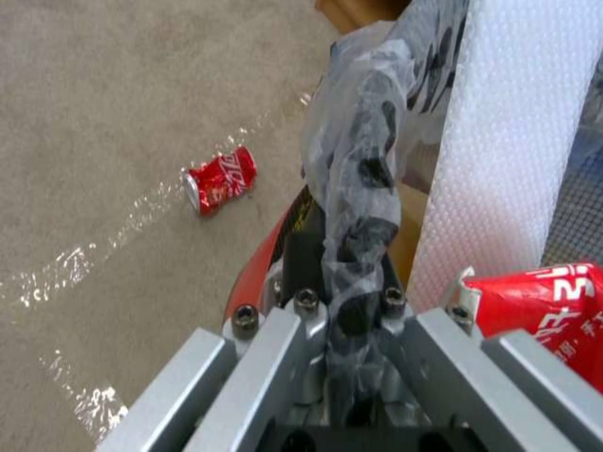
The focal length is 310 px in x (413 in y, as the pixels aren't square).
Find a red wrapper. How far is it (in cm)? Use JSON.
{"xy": [223, 179], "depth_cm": 55.1}
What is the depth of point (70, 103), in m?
0.526
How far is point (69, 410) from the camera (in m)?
0.375
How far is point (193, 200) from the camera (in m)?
0.522
